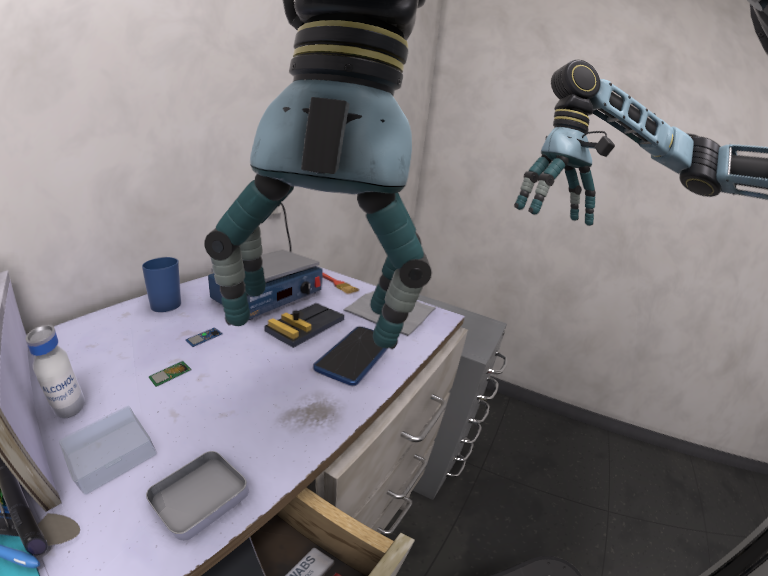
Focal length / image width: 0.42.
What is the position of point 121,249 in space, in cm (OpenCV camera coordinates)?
(-52.3, -7.7, 49.3)

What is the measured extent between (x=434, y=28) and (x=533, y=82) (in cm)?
55.1

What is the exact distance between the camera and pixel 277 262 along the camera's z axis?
619mm

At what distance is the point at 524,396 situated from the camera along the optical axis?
4.998ft

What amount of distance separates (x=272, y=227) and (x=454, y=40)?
1.275 metres

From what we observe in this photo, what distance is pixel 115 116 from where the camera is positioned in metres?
0.390

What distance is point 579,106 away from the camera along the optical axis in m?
0.373

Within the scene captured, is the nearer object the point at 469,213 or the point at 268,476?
the point at 268,476

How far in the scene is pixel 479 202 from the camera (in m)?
1.415

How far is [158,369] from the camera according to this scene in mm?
364

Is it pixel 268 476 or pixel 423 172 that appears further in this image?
pixel 423 172

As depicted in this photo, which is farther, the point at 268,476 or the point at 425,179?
the point at 425,179

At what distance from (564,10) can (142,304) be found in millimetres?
1860

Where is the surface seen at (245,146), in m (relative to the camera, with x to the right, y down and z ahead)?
(-0.335, -0.342, 0.682)

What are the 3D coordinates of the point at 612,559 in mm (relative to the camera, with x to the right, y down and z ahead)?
(816, 969, 649)

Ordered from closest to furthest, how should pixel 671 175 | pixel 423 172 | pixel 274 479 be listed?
1. pixel 274 479
2. pixel 671 175
3. pixel 423 172

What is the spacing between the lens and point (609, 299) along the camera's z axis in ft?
3.945

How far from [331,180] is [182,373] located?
0.375 m

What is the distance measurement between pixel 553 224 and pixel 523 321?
48.2 centimetres

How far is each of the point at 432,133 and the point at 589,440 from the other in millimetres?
1702

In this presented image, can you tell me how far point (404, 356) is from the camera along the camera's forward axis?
0.493 m

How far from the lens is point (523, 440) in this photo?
4.169 ft

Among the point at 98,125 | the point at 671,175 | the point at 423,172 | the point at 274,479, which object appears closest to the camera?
the point at 274,479
